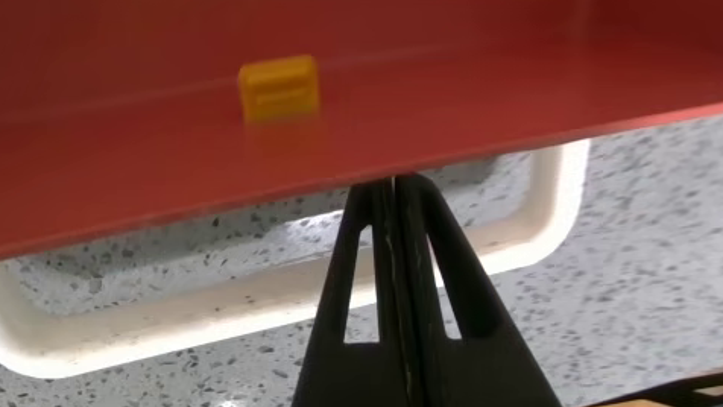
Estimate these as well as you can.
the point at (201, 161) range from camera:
0.084 m
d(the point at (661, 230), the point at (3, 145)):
0.217 m
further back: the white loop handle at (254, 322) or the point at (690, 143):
the point at (690, 143)
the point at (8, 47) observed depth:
0.109 m
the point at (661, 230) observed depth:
0.195 m
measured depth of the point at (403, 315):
0.084 m
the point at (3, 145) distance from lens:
0.103 m
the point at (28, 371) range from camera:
0.110 m
